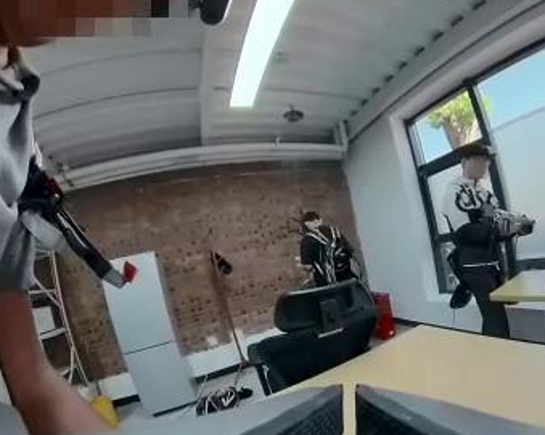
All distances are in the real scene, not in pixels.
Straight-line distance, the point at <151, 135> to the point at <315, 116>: 1.96 meters.
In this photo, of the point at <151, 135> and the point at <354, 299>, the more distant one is the point at <151, 135>.
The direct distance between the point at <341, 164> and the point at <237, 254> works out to 2.04 meters.
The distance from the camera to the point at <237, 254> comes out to 3.07 meters.
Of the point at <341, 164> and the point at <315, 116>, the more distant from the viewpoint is the point at <341, 164>.
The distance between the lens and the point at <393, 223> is 2.77 meters.
